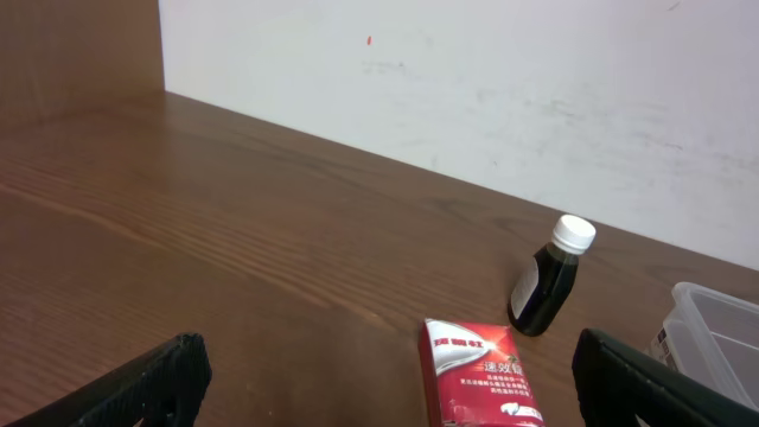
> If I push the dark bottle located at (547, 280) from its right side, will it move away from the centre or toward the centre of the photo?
Toward the centre
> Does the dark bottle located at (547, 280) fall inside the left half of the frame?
No
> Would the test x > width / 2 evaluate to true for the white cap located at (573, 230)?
Yes
